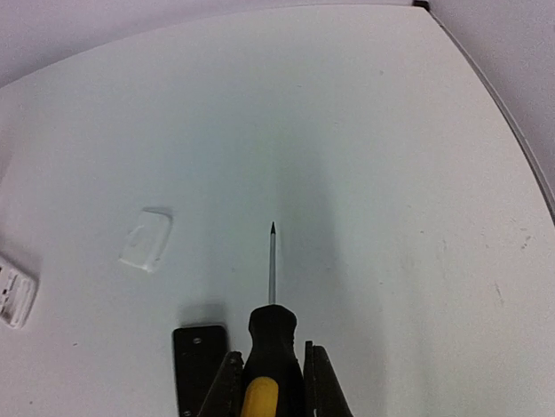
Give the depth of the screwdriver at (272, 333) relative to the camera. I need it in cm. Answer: roughly 9.3 cm
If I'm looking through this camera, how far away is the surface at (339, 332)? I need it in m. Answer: roughly 0.194 m
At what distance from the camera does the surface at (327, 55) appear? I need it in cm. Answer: roughly 33.8 cm
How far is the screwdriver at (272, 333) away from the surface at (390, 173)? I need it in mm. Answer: roughly 199 mm
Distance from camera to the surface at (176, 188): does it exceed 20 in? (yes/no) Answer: no
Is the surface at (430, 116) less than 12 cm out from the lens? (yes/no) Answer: no
